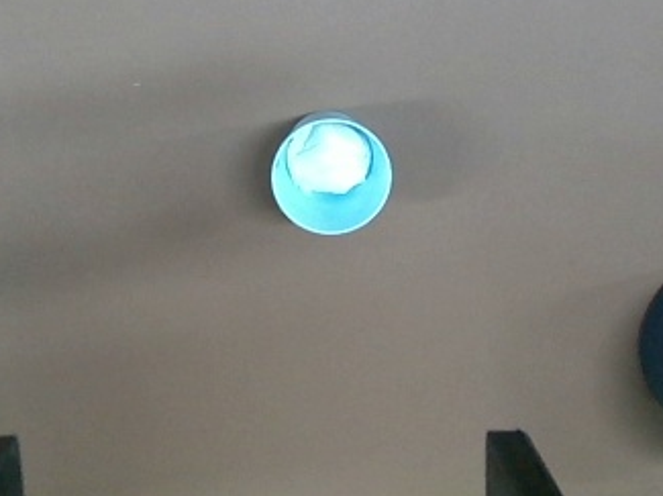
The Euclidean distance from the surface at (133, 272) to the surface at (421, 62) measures 27 centimeters.
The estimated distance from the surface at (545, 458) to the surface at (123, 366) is 35 centimeters.
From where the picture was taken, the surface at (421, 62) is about 56 centimeters away.
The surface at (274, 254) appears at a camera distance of 61 centimeters.
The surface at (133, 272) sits 61 centimeters from the camera.
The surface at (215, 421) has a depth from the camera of 66 centimeters.
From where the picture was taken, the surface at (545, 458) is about 68 centimeters away.
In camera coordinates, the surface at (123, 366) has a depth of 64 centimeters.
